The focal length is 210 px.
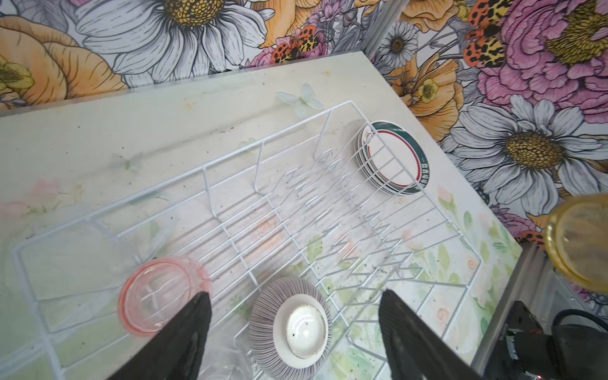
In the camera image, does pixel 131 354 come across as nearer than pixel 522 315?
Yes

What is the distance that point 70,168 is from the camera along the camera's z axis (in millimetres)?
306

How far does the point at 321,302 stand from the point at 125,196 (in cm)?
31.3

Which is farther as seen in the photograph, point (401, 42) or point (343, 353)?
point (401, 42)

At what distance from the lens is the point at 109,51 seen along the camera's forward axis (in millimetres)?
342

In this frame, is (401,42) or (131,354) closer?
(131,354)

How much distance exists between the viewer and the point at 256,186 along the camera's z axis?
0.38m

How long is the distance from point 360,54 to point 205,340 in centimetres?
78.6

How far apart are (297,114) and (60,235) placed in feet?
1.41

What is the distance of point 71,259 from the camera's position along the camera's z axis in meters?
0.27

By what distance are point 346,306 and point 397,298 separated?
30.1 centimetres

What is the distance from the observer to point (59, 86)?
0.34 meters

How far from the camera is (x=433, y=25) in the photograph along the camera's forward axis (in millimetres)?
587

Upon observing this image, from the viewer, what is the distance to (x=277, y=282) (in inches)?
11.44

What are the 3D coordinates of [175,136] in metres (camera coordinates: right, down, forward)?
(-0.213, -0.077, 0.377)

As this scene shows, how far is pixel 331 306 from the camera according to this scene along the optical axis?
343mm

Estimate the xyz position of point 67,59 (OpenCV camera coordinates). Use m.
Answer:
(-0.344, -0.173, 0.320)
